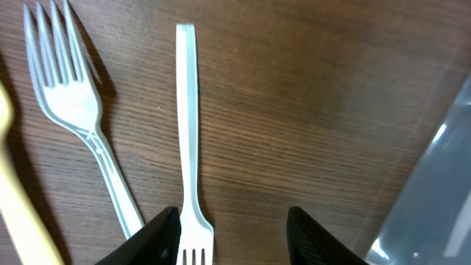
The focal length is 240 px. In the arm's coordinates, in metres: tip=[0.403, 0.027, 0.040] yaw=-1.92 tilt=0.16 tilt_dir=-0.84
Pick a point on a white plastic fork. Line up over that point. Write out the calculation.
White plastic fork: pixel (68, 96)
Going straight down, the gripper lands at: (228, 161)
Offset right in the picture ≈ -0.081 m
Offset up in the picture ≈ 0.041 m
Picture right, in the arm's axes = (cos(yaw), sin(yaw)) = (cos(-1.92), sin(-1.92)) = (-0.342, -0.940)
Picture up, in the arm's axes = (-sin(yaw), cos(yaw)) = (0.940, -0.342)
Move = offset right × picture right + offset up × picture up = -0.081 × (-0.342, -0.940) + 0.041 × (0.940, -0.342) = (0.066, 0.062) m
Target = tip + move = (0.403, 0.027) + (0.066, 0.062) = (0.469, 0.089) m
Distance to move = √(0.066² + 0.062²) = 0.091 m
Lined up to begin with (within 0.02 m)? 0.091 ≥ 0.02, so no
